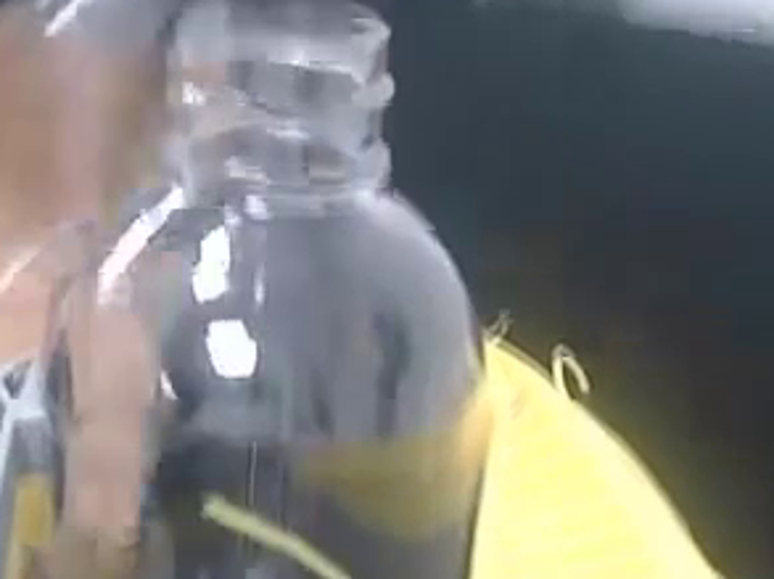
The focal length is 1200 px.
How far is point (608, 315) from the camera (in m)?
0.387
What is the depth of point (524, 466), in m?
0.107
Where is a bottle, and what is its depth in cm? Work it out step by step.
Location: (262, 360)
Edge pixels: (50, 405), (483, 417)
Apparent size = sqrt((483 - 50)^2 + (417 - 405)^2) = 433 px
Physical size ≈ 4.0 cm
Distance from the camera = focal length * physical size / apparent size = 1200 * 4.0 / 433 = 11.1 cm
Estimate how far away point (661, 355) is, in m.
0.377
